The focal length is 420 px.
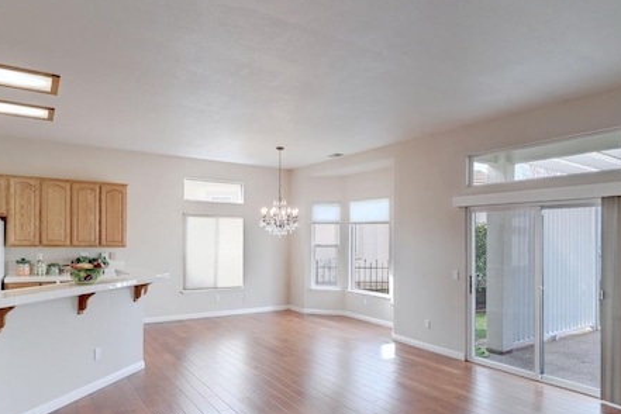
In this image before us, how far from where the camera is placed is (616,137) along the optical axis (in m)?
4.10

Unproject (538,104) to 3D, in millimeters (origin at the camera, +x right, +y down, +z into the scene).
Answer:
(2559, -1135, 4612)

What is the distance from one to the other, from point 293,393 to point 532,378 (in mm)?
2797

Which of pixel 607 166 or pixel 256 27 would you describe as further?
pixel 607 166

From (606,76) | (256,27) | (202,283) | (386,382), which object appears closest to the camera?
(256,27)

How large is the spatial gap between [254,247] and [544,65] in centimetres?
665

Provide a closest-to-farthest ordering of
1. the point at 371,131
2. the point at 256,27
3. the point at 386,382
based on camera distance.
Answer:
the point at 256,27 → the point at 386,382 → the point at 371,131

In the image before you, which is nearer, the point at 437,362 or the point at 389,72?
the point at 389,72

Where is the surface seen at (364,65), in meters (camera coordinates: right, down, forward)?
(0.48, -1.22, 3.75)

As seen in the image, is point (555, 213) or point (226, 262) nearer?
point (555, 213)

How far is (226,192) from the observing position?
348 inches

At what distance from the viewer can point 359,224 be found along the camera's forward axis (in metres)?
8.62

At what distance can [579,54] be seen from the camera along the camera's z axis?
3.35 metres

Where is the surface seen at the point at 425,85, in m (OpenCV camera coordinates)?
(1.14, -1.19, 4.15)

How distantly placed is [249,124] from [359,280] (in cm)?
425

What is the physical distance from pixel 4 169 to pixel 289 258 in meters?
5.19

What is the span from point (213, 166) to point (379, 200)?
3.36m

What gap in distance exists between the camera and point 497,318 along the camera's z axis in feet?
16.9

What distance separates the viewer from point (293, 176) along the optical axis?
9453 mm

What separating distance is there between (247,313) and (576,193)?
658 cm

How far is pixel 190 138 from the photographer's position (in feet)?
22.0

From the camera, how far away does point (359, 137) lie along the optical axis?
20.8 ft

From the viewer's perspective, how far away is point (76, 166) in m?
7.29
